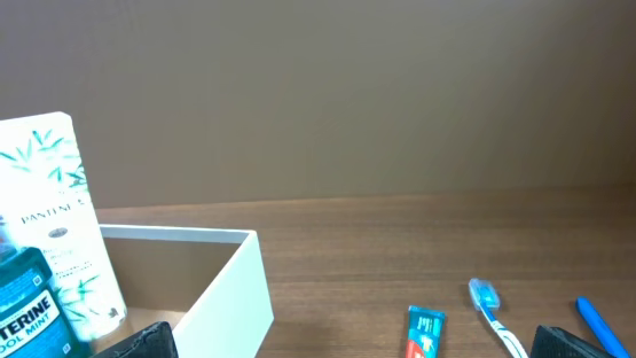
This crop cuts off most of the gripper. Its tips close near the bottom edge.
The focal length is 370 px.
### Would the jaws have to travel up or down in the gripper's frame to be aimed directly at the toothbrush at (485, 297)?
down

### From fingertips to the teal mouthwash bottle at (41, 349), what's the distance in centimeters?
29.3 cm

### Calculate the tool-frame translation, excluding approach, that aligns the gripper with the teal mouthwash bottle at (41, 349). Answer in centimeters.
23.1 cm to the left, then 13.2 cm down

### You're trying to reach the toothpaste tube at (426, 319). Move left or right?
right

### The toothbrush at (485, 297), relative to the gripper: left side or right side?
right

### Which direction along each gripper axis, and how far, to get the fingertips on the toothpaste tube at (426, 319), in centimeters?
5.8 cm to the right, then 17.0 cm down, then 20.1 cm forward

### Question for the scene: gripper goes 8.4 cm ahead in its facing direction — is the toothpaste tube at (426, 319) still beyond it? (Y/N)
Y

